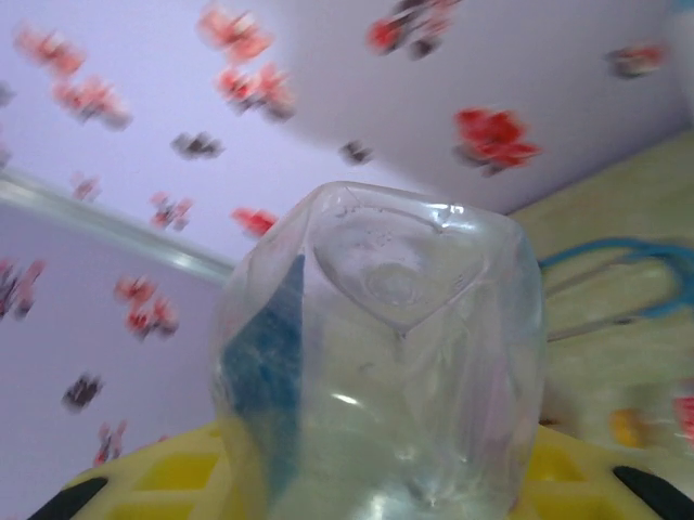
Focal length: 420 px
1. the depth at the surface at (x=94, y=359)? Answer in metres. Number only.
0.743
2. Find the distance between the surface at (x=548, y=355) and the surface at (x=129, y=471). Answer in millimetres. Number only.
475
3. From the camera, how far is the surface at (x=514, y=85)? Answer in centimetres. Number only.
44.1
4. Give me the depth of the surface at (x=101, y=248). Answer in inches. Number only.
31.7
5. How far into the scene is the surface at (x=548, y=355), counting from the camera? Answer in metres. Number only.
0.461
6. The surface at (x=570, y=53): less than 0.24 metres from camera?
No.
